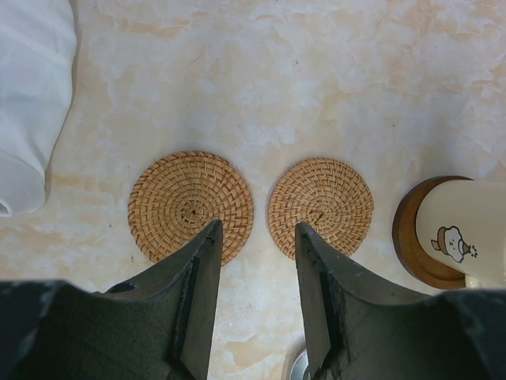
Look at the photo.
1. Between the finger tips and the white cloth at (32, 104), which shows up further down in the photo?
The finger tips
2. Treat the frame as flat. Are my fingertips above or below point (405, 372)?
Above
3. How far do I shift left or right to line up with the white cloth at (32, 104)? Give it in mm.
Left by 183 mm
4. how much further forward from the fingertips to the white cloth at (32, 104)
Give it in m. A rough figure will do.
0.13 m
